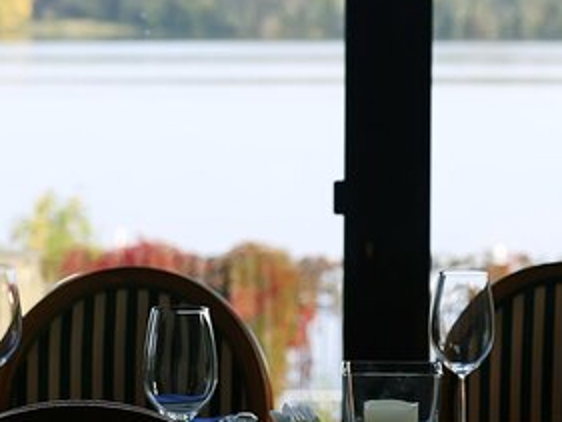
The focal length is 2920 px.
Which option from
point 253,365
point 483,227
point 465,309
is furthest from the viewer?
point 483,227

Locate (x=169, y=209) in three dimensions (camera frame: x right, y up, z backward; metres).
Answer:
(-0.22, 0.00, -5.85)

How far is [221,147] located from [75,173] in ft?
0.97

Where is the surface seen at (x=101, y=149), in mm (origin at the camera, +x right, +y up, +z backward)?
(-361, 124, -5857)

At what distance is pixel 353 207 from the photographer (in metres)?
5.74

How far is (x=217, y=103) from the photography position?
5849 millimetres

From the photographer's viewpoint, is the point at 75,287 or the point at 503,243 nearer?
the point at 75,287

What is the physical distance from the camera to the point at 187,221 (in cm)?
585

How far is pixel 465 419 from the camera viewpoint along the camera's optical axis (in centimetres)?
447

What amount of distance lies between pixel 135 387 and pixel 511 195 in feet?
4.10

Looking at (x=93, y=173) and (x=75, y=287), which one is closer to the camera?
(x=75, y=287)

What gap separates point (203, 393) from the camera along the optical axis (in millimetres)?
3569

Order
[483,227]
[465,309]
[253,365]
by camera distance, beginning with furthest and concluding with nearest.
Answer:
[483,227], [253,365], [465,309]

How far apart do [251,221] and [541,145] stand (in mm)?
599

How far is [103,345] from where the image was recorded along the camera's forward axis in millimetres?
4871

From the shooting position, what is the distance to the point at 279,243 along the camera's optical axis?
581 cm

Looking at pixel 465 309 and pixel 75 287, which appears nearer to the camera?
pixel 465 309

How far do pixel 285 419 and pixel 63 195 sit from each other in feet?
7.21

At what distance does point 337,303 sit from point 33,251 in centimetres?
62

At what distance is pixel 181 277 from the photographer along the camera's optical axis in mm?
4959

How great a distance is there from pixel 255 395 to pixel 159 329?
47.4 inches

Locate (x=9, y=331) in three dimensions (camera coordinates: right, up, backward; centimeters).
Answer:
(-38, -17, -407)

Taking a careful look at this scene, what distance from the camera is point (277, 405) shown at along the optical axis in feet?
18.6
